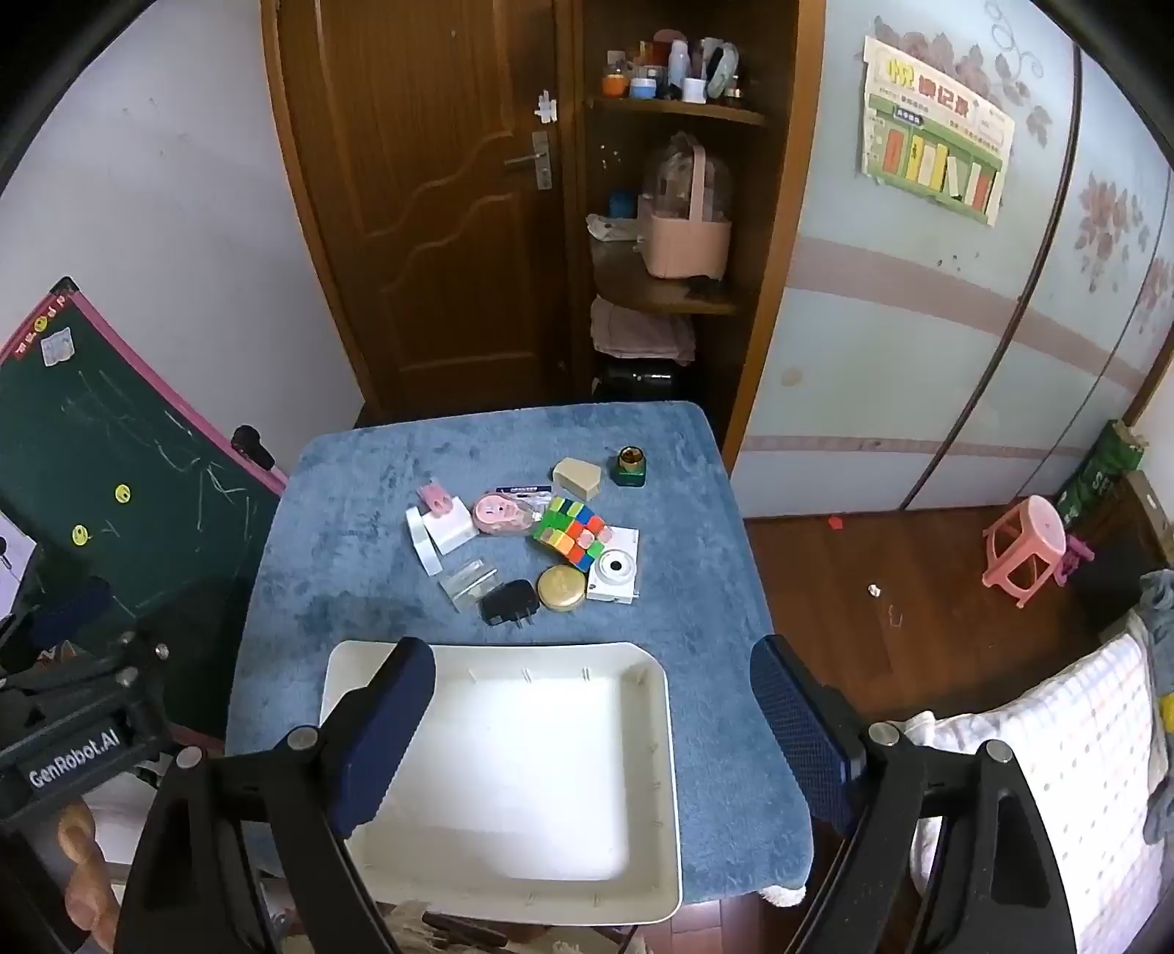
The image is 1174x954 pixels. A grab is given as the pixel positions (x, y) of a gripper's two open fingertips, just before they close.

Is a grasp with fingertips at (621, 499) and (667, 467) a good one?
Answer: No

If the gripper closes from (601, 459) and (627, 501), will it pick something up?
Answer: No

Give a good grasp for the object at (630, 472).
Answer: [[599, 470], [660, 475]]

